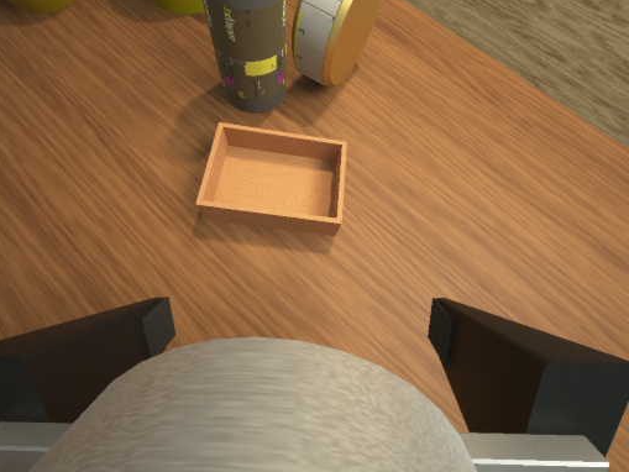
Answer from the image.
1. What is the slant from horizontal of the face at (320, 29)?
67 deg
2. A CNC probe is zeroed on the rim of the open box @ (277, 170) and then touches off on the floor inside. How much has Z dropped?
0.8 in
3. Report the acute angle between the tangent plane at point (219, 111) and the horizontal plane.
0 deg
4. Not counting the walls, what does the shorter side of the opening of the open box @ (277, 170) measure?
2.3 in
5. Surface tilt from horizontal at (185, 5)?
89 deg
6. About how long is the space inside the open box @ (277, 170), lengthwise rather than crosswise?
3.3 in
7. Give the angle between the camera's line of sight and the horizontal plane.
69 deg
